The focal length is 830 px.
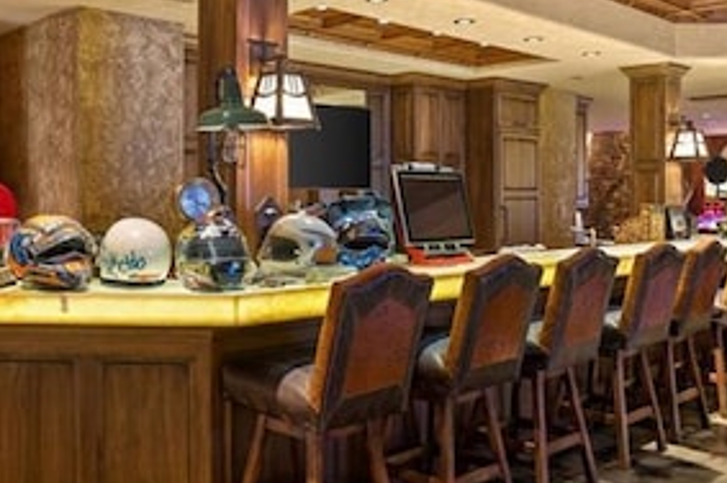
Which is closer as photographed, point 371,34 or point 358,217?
point 358,217

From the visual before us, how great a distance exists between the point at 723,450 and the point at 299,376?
9.59ft

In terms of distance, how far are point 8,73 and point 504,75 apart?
4.80 m

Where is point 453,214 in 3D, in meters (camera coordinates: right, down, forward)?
(0.43, -0.14, 4.13)

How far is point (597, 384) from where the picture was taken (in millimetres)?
5191

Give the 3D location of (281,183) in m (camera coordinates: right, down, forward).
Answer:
(-0.41, -0.29, 4.07)

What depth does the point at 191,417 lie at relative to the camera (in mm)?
2890

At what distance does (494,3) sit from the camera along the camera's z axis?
5.13 metres

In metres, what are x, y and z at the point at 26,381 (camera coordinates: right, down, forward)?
(-1.20, 0.50, 2.88)

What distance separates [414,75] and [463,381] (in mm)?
5382

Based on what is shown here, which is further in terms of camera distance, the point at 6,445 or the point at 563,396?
the point at 563,396

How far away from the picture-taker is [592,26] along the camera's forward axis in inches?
241

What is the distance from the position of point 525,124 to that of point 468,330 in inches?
253

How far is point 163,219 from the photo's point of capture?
5287 millimetres

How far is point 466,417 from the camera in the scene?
4134 millimetres

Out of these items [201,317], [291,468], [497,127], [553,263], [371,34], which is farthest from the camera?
[497,127]

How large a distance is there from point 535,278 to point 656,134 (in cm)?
446

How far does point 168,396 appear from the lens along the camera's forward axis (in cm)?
288

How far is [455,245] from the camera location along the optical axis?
4.09 metres

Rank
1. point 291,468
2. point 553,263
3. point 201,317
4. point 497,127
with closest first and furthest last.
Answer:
point 201,317, point 291,468, point 553,263, point 497,127

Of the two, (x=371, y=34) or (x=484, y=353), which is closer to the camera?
(x=484, y=353)

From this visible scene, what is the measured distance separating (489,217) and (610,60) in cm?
215

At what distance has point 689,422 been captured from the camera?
523 centimetres
